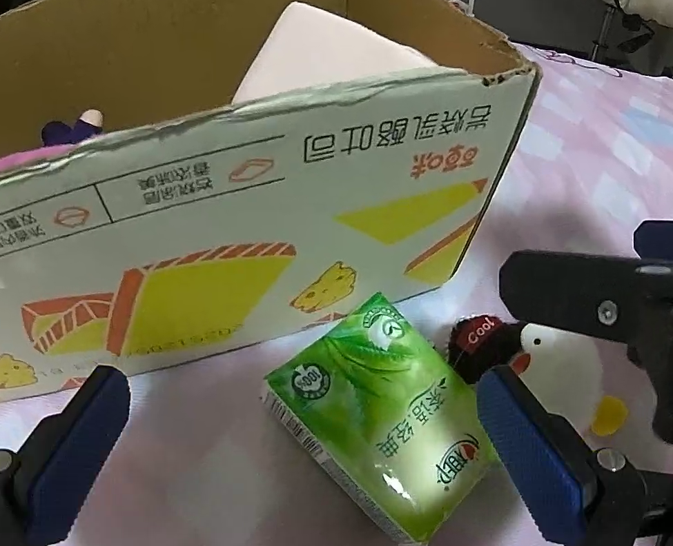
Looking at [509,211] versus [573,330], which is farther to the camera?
[509,211]

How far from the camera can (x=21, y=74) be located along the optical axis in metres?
0.154

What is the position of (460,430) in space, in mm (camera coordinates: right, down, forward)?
(41, 51, 128)

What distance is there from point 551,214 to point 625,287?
166mm

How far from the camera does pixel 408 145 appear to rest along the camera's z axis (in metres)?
0.107

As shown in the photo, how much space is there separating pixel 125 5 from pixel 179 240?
0.143 meters

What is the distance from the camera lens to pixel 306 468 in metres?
0.141

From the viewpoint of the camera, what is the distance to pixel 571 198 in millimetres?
232

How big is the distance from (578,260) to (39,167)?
0.388 feet

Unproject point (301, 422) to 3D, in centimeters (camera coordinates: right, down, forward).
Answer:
(-1.0, 4.6, 12.5)

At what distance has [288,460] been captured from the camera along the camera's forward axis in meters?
0.143

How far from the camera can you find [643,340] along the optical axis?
67 mm

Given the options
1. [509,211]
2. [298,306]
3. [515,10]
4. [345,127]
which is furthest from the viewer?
[515,10]

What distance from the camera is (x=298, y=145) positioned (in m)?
0.092

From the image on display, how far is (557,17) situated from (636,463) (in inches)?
58.64

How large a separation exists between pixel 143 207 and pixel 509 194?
202 millimetres

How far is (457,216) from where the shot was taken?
0.483 feet

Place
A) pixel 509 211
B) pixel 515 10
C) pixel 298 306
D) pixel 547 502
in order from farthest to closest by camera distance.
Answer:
pixel 515 10 → pixel 509 211 → pixel 298 306 → pixel 547 502

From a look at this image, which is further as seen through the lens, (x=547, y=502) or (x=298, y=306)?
(x=298, y=306)

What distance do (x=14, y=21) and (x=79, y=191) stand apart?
0.493 feet

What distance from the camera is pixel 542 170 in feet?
0.799

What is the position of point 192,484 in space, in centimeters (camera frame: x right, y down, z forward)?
(-5.0, 7.7, 13.4)

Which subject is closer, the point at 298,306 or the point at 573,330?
the point at 573,330
